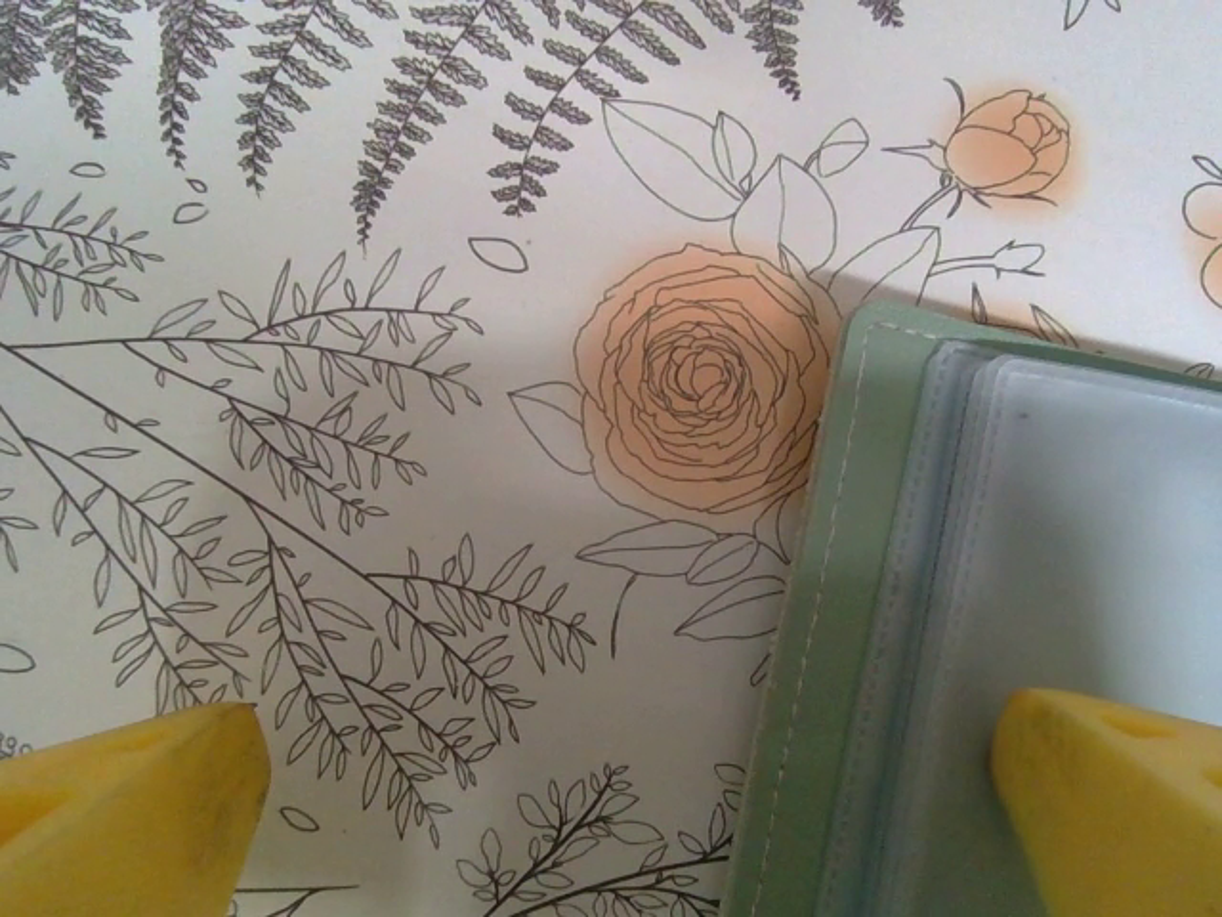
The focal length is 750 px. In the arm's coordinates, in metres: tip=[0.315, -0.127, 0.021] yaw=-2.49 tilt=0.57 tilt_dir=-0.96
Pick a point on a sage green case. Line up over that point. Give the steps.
Sage green case: at (783, 870)
Going straight down, the gripper lands at: (629, 714)
Offset right in the image ≈ 0.021 m
Offset up in the image ≈ -0.020 m
Image right, in the arm's axes = (cos(yaw), sin(yaw)) = (cos(-2.49), sin(-2.49)) = (-0.795, -0.606)
Image up, in the arm's axes = (-sin(yaw), cos(yaw)) = (0.606, -0.795)
Move = offset right · image right + offset up · image up = 0.021 · (-0.795, -0.606) + (-0.020) · (0.606, -0.795) = (-0.029, 0.003) m
Target = tip + move = (0.315, -0.127) + (-0.029, 0.003) = (0.286, -0.124) m
Length of the move = √((-0.029)² + 0.003²) = 0.029 m
Lined up to begin with (within 0.02 m)? 0.029 ≥ 0.02, so no
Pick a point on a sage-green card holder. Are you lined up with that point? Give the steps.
Sage-green card holder: at (969, 434)
Going straight down, the gripper lands at: (629, 714)
Offset right in the image ≈ 0.044 m
Offset up in the image ≈ 0.037 m
Image right, in the arm's axes = (cos(yaw), sin(yaw)) = (cos(-2.49), sin(-2.49)) = (-0.795, -0.606)
Image up, in the arm's axes = (-sin(yaw), cos(yaw)) = (0.606, -0.795)
Move = offset right · image right + offset up · image up = 0.044 · (-0.795, -0.606) + 0.037 · (0.606, -0.795) = (-0.013, -0.056) m
Target = tip + move = (0.315, -0.127) + (-0.013, -0.056) = (0.302, -0.183) m
Length of the move = √((-0.013)² + (-0.056)²) = 0.057 m
Lined up (within 0.02 m)? 0.057 ≥ 0.02, so no
